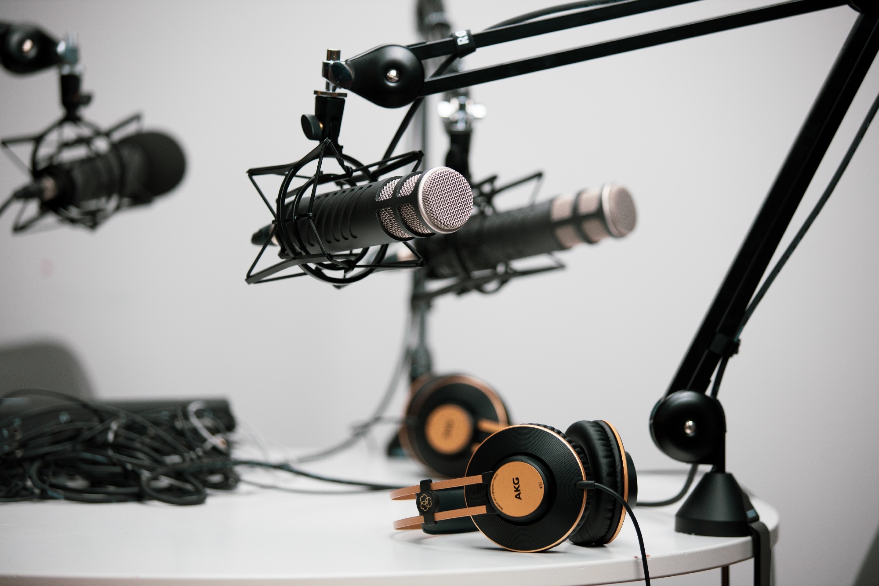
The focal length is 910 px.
Estimate how far from the lens the headphone @ (536,487) is.
[A] 62 centimeters
[B] 231 centimeters
[C] 32 centimeters
[D] 120 centimeters
=> A
What's the distance to the microphone @ (377,213) from the camera position?
[A] 62 centimeters
[B] 93 centimeters
=> A
From this vantage point, how far off is the black dynamic microphone @ (529,232)?
[A] 59 centimeters
[B] 85 centimeters
=> B
how far between the headphone @ (536,487) and the headphone ear cup @ (604,474)
Roughly is fine.
=> 5 centimeters
i need the depth for the headphone ear cup @ (604,474)
[A] 166 centimeters
[B] 102 centimeters
[C] 39 centimeters
[D] 63 centimeters
=> D
What's the depth to the spot at (95,185)?
[A] 15 centimeters
[B] 58 centimeters
[C] 113 centimeters
[D] 30 centimeters
=> C
Compute the depth of the spot at (775,360) in camera coordinates.
[A] 76 centimeters
[B] 28 centimeters
[C] 46 centimeters
[D] 125 centimeters
=> D
Quick check: how far is the microphone @ (377,213) from the black dynamic microphone @ (529,232)?
[A] 14 centimeters
[B] 4 centimeters
[C] 26 centimeters
[D] 7 centimeters
=> C
